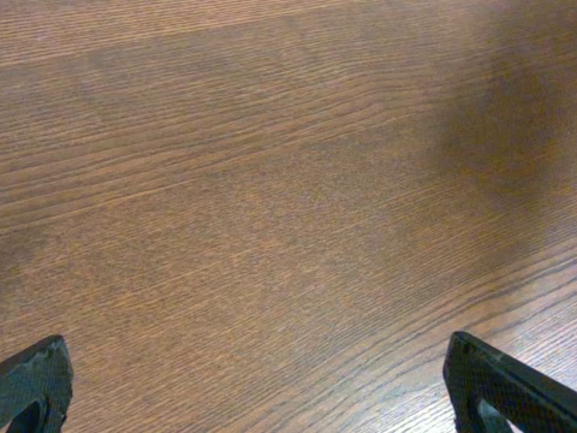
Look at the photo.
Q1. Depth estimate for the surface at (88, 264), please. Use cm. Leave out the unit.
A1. 20.6

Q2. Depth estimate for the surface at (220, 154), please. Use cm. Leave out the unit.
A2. 24.9

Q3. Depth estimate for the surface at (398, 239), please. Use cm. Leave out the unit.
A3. 26.8

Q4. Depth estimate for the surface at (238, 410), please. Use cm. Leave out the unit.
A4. 20.7

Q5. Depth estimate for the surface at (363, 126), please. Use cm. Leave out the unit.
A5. 28.8

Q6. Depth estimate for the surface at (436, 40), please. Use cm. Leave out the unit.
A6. 33.7

